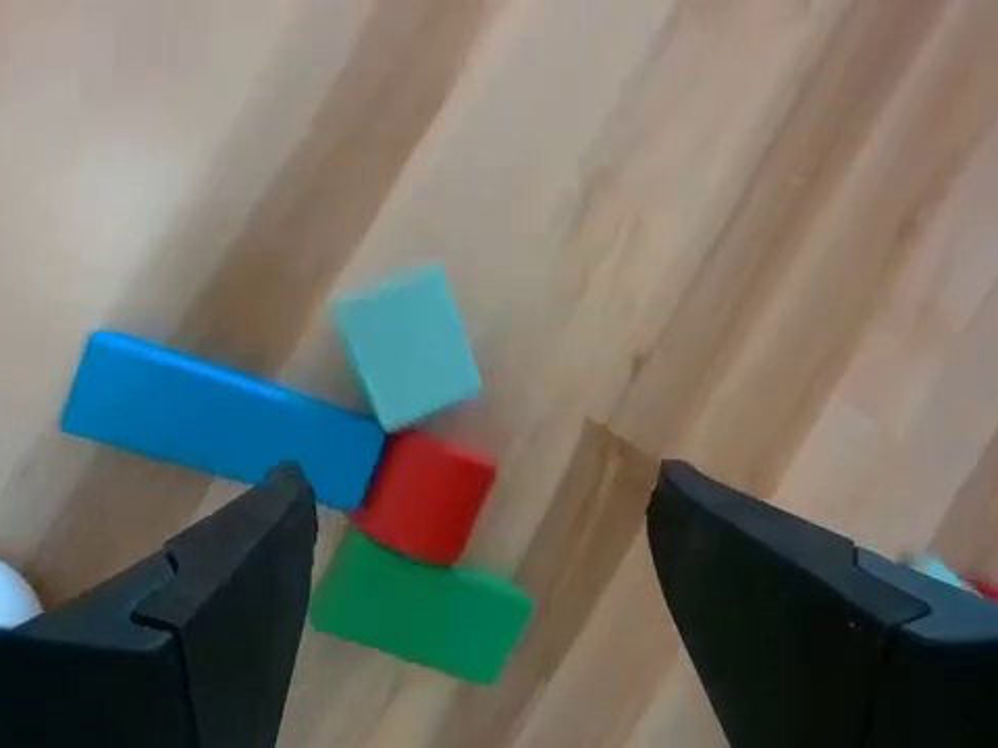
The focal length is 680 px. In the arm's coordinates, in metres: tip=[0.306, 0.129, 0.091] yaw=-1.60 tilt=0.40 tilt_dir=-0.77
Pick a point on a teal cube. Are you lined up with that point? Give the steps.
Teal cube: pixel (410, 348)
Going straight down, the gripper lands at: (385, 438)
Error right in the image ≈ 0.006 m
Error up in the image ≈ 0.024 m
Image right, in the arm's axes = (cos(yaw), sin(yaw)) = (cos(-1.60), sin(-1.60)) = (-0.029, -1.000)
Image up, in the arm's axes = (-sin(yaw), cos(yaw)) = (1.000, -0.029)
Move = error right * image right + error up * image up = 0.006 * (-0.029, -1.000) + 0.024 * (1.000, -0.029) = (0.024, -0.007) m
Goal = tip + move = (0.306, 0.129) + (0.024, -0.007) = (0.330, 0.122) m
Distance to move = sqrt(0.024^2 + (-0.007)^2) = 0.025 m
Lined up (within 0.02 m)? 0.025 >= 0.02, so no
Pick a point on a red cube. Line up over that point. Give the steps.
Red cube: pixel (427, 495)
Going straight down, the gripper lands at: (385, 438)
Error right in the image ≈ 0.011 m
Error up in the image ≈ -0.016 m
Image right, in the arm's axes = (cos(yaw), sin(yaw)) = (cos(-1.60), sin(-1.60)) = (-0.029, -1.000)
Image up, in the arm's axes = (-sin(yaw), cos(yaw)) = (1.000, -0.029)
Move = error right * image right + error up * image up = 0.011 * (-0.029, -1.000) + (-0.016) * (1.000, -0.029) = (-0.016, -0.011) m
Goal = tip + move = (0.306, 0.129) + (-0.016, -0.011) = (0.290, 0.118) m
Distance to move = sqrt((-0.016)^2 + (-0.011)^2) = 0.019 m
Already lined up (within 0.02 m)? 0.019 < 0.02, so yes
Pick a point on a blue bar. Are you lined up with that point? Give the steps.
Blue bar: pixel (223, 418)
Going straight down, the gripper lands at: (385, 438)
Error right in the image ≈ -0.040 m
Error up in the image ≈ 0.007 m
Image right, in the arm's axes = (cos(yaw), sin(yaw)) = (cos(-1.60), sin(-1.60)) = (-0.029, -1.000)
Image up, in the arm's axes = (-sin(yaw), cos(yaw)) = (1.000, -0.029)
Move = error right * image right + error up * image up = -0.040 * (-0.029, -1.000) + 0.007 * (1.000, -0.029) = (0.008, 0.040) m
Goal = tip + move = (0.306, 0.129) + (0.008, 0.040) = (0.314, 0.169) m
Distance to move = sqrt(0.008^2 + 0.040^2) = 0.041 m
Lined up (within 0.02 m)? 0.041 >= 0.02, so no
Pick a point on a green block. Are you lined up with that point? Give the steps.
Green block: pixel (421, 605)
Going straight down, the gripper lands at: (385, 438)
Error right in the image ≈ 0.011 m
Error up in the image ≈ -0.049 m
Image right, in the arm's axes = (cos(yaw), sin(yaw)) = (cos(-1.60), sin(-1.60)) = (-0.029, -1.000)
Image up, in the arm's axes = (-sin(yaw), cos(yaw)) = (1.000, -0.029)
Move = error right * image right + error up * image up = 0.011 * (-0.029, -1.000) + (-0.049) * (1.000, -0.029) = (-0.049, -0.010) m
Goal = tip + move = (0.306, 0.129) + (-0.049, -0.010) = (0.257, 0.119) m
Distance to move = sqrt((-0.049)^2 + (-0.010)^2) = 0.050 m
Lined up (within 0.02 m)? 0.050 >= 0.02, so no
